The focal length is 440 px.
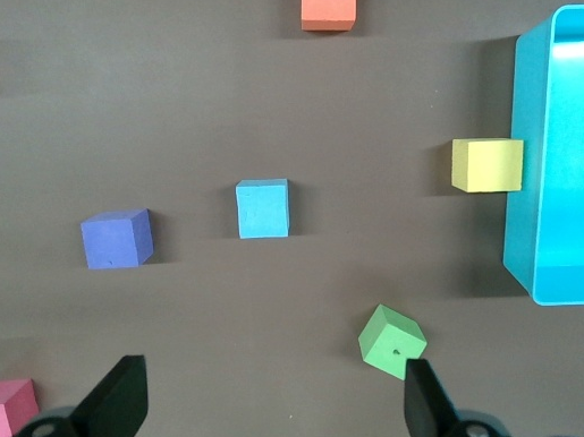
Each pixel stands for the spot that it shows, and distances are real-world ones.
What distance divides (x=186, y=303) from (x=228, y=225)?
128 millimetres

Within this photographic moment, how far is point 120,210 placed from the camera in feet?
1.929

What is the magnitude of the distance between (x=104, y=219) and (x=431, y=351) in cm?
47.1

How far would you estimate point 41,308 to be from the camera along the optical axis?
24.57 inches

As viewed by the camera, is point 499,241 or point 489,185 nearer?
point 489,185

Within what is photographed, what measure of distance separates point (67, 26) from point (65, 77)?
61mm

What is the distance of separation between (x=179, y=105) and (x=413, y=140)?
29.9 centimetres

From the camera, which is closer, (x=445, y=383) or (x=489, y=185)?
(x=489, y=185)

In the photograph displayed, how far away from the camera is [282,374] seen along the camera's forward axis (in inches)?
24.94

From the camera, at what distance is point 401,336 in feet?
1.804

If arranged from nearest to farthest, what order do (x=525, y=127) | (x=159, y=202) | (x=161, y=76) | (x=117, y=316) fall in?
(x=525, y=127), (x=161, y=76), (x=159, y=202), (x=117, y=316)

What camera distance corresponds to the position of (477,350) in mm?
614

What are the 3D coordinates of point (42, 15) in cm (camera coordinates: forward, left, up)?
(53.6, 30.4, 24.8)

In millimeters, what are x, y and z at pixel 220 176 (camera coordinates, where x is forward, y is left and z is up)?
(573, 92, 55)

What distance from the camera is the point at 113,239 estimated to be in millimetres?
531

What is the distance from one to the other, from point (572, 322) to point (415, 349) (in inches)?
9.50

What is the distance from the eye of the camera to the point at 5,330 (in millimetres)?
634

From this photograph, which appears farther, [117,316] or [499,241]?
[117,316]

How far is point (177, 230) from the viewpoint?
592 mm

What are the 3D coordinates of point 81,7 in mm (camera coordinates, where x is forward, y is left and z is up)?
(532, 256, 257)

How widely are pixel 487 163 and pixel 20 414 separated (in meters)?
0.706

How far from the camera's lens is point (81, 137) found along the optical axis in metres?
0.568

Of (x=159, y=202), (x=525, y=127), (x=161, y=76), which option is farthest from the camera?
(x=159, y=202)
